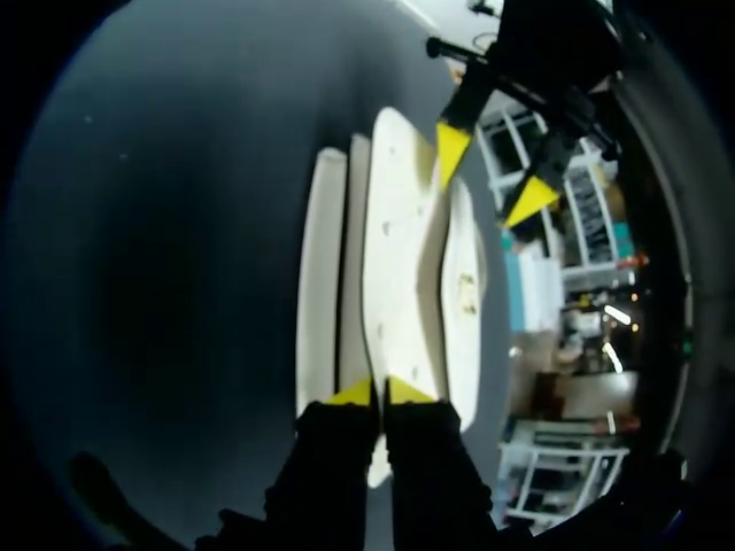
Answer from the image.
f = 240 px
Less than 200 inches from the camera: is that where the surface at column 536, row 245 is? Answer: Yep
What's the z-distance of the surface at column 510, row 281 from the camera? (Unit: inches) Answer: Approx. 59.8 inches
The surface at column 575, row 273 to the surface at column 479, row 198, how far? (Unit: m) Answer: Approx. 2.318 metres
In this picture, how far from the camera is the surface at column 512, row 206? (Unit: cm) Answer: Approx. 13.2 centimetres
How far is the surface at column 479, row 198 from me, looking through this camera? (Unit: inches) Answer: Approx. 14.6 inches
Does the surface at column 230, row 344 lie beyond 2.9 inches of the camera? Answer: Yep
